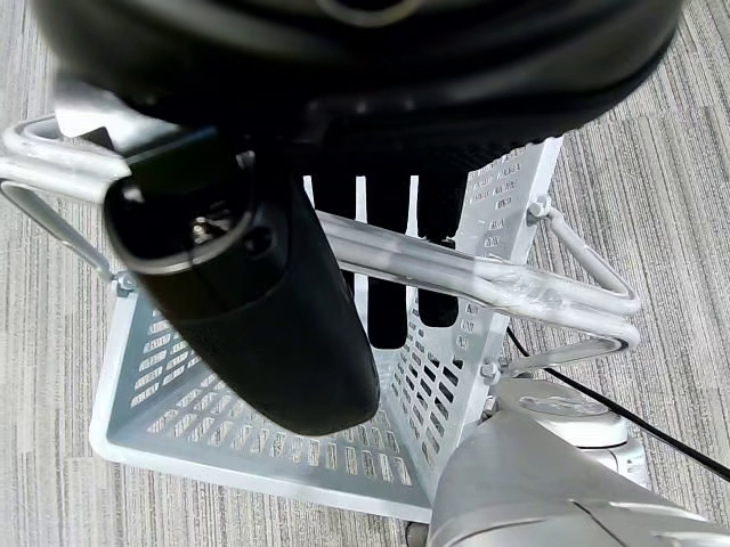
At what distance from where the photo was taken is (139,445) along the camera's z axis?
25.4 cm

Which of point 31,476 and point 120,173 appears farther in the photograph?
point 31,476

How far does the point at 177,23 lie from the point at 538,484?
0.618 ft

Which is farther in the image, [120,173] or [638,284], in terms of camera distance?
[638,284]

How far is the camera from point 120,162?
0.10 m

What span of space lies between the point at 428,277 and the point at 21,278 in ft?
3.43

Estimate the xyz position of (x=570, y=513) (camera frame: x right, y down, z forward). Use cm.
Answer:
(8.0, 8.9, 13.4)

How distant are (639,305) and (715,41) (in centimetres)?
91.7

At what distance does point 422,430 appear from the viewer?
11.55 inches

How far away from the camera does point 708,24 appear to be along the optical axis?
66.1 centimetres

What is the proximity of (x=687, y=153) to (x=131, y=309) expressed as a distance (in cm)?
89.8

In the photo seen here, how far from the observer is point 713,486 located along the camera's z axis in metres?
0.53

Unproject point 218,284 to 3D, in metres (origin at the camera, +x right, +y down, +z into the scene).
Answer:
(-0.024, 0.000, 0.058)

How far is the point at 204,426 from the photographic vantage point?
0.952 feet

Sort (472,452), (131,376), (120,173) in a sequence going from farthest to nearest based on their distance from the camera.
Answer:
(131,376) > (472,452) > (120,173)

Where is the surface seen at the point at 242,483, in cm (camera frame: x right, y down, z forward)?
(-8.9, 14.7, 25.5)

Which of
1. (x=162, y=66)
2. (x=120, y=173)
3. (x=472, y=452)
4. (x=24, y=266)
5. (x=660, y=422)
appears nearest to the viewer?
(x=162, y=66)

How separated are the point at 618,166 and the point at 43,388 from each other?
1.24 m

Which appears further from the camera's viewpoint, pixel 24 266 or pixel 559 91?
pixel 24 266

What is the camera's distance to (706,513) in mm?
523

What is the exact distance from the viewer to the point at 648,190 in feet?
2.08

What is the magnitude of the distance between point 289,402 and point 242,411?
26.3 cm

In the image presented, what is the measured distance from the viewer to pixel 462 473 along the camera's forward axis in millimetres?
179
